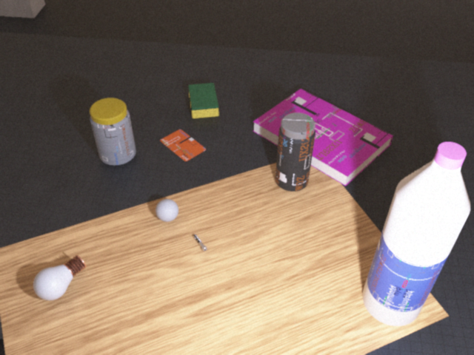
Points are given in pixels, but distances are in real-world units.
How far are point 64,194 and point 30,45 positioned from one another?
0.563 m

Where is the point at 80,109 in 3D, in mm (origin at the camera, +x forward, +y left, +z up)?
(1123, 344, 149)

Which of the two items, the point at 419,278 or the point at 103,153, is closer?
the point at 419,278

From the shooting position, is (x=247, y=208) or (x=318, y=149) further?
(x=318, y=149)

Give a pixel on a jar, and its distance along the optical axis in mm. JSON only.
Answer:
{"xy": [112, 131], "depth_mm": 933}

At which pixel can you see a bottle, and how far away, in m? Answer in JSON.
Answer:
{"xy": [417, 237], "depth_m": 0.617}

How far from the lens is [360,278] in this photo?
2.680 ft

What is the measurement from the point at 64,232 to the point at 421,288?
1.906 ft

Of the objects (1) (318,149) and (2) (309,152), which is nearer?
(2) (309,152)

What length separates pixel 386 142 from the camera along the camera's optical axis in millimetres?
1020

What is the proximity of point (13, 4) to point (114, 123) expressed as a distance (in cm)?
221.7

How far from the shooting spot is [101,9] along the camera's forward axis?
285.5 cm

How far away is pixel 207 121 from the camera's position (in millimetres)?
1095

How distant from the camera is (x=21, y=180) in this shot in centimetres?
97.0

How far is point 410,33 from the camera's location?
105.60 inches

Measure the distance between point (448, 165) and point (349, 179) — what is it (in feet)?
1.322

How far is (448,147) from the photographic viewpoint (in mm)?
572

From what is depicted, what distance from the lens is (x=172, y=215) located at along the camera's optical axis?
0.876 metres

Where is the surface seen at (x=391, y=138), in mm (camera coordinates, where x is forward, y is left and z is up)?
(1031, -311, 78)
